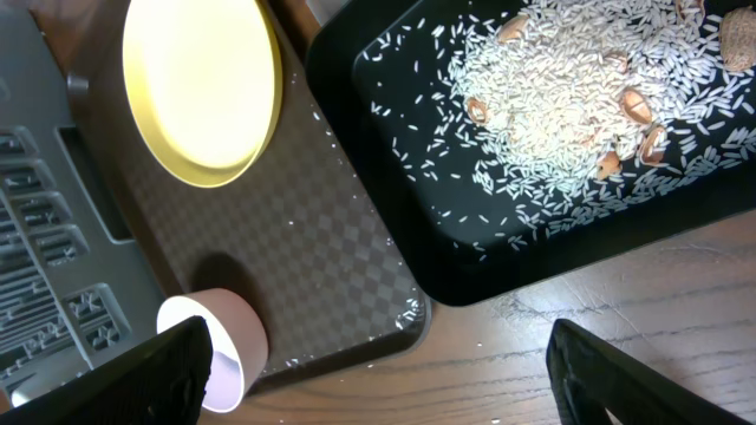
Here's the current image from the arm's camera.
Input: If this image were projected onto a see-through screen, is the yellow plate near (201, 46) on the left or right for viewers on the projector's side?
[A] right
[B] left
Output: B
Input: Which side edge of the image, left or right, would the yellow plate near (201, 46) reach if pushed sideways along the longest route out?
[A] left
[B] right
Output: B
